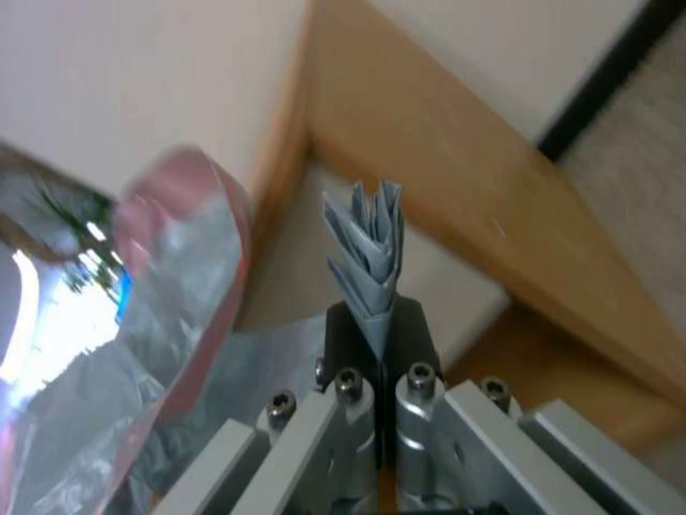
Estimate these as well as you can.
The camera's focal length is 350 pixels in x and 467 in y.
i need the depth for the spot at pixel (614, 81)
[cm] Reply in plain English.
Around 52.1 cm.

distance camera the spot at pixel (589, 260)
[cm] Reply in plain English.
34.1 cm from the camera.

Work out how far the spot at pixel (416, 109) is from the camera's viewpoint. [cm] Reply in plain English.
Roughly 30.3 cm.

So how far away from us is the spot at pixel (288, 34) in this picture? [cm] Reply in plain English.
47.6 cm from the camera.

